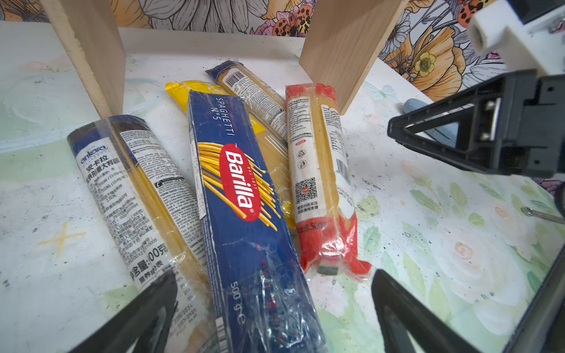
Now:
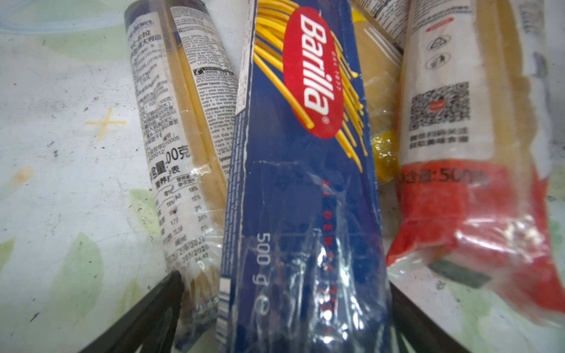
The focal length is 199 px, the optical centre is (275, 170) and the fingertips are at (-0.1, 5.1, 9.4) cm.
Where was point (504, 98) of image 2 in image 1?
[327, 185]
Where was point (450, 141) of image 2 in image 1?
[312, 209]
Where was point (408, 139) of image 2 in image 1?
[296, 208]
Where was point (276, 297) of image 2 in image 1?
[247, 311]
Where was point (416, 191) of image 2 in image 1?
[303, 236]
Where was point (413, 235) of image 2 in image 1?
[306, 259]
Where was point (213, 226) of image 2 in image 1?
[196, 294]
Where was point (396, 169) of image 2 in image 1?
[295, 224]
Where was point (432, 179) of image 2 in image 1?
[308, 229]
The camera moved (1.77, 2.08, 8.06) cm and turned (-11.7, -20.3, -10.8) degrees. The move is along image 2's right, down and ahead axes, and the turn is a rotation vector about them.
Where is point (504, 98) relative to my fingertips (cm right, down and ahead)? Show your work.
Same point in image 1: (327, 185)
Lens distortion: small
With the camera's turn undone = (327, 185) rotated by (11.7, 20.3, 10.8) degrees = (413, 162)
Shift in x = 413 − 504 = -91 px
Pixels from centre = 413 − 275 = 138 px
Depth = (focal length × move right − pixels from centre × move ahead) / shift = (199 × 1.77 − 138 × 8.06) / (-91) = (352.23 − 1112.28) / (-91) = -760.05 / (-91) = 8.4 cm
Right of the camera ≈ 9.8 cm
Down from the camera ≈ -2.8 cm
From the fingertips = (right, down, depth) − fingertips = (9.8, -2.8, 8.4) − (-0.1, 5.1, 9.4) = (9.9, -7.9, -1.0) cm
Between the fingers? no
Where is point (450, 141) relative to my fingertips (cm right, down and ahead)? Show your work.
Same point in image 1: (312, 209)
Lens distortion: small
With the camera's turn undone = (312, 209) rotated by (11.7, 20.3, 10.8) degrees = (386, 184)
Shift in x = 386 − 450 = -64 px
Pixels from centre = 386 − 275 = 111 px
Depth = (focal length × move right − pixels from centre × move ahead) / shift = (199 × 1.77 − 111 × 8.06) / (-64) = (352.23 − 894.66) / (-64) = -542.43 / (-64) = 8.5 cm
Right of the camera = (x − centre x) × depth / focal length = (450 − 275) × 8.5 / 199 = 7.5 cm
Down from the camera = (y − centre y) × depth / focal length = (141 − 170) × 8.5 / 199 = -1.2 cm
From the fingertips = (right, down, depth) − fingertips = (7.5, -1.2, 8.5) − (-0.1, 5.1, 9.4) = (7.6, -6.3, -0.9) cm
Between the fingers? no
